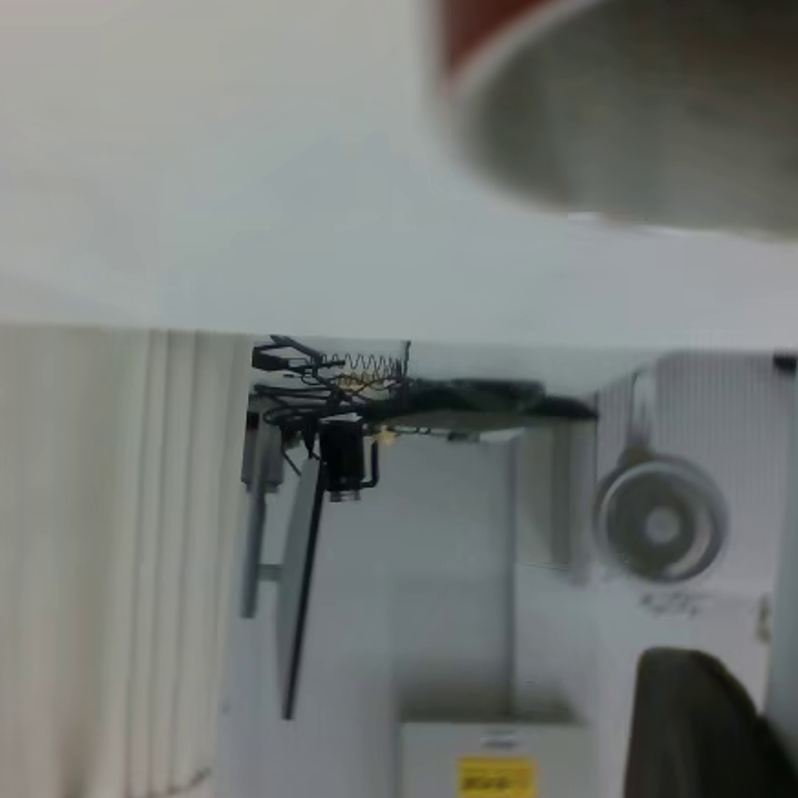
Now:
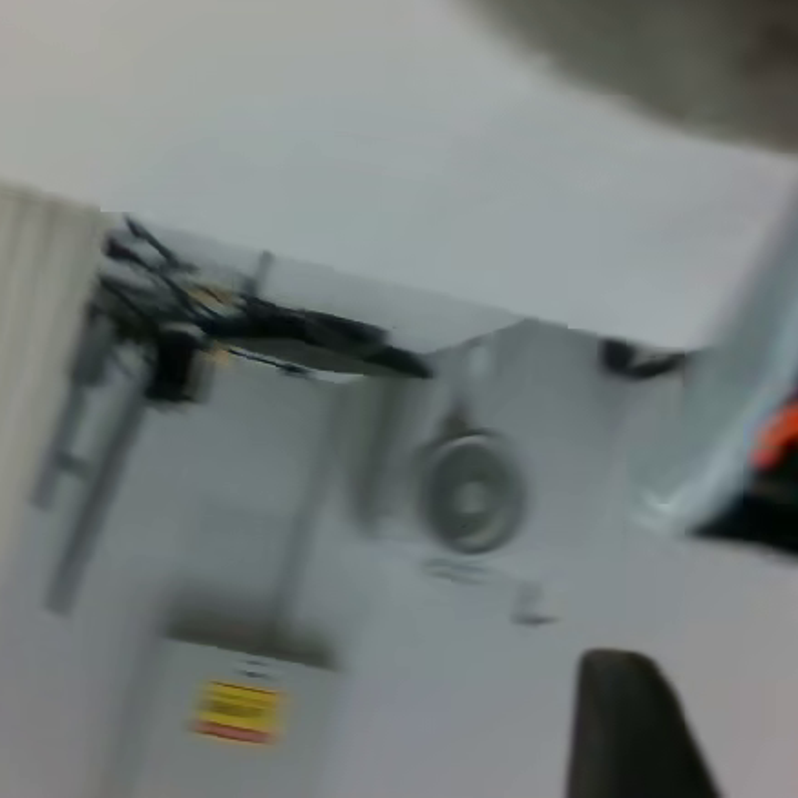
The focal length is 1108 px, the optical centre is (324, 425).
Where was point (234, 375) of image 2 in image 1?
[401, 452]
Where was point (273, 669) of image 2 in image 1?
[509, 737]
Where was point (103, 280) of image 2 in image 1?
[259, 390]
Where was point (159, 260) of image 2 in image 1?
[306, 360]
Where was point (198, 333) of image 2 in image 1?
[357, 420]
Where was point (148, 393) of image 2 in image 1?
[322, 486]
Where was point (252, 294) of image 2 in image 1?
[400, 374]
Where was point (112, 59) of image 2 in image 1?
[217, 205]
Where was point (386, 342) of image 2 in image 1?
[540, 392]
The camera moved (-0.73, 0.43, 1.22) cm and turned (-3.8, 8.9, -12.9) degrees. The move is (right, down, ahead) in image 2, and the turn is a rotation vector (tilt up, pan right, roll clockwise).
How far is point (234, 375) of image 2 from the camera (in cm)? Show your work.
Match in image 1: (401, 452)
Lens distortion: small
Without the rotation = (401, 452) rotated by (3.8, -8.9, 12.9) degrees = (230, 376)
Shift in x = 230 − 234 = -4 px, too small to triangulate
Depth ≈ 266.5 cm
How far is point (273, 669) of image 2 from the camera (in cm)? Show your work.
Match in image 1: (509, 737)
Lens distortion: small
Without the rotation = (509, 737) rotated by (3.8, -8.9, 12.9) degrees = (271, 670)
Shift in x = 271 − 273 = -2 px, too small to triangulate
Depth ≈ 268.2 cm
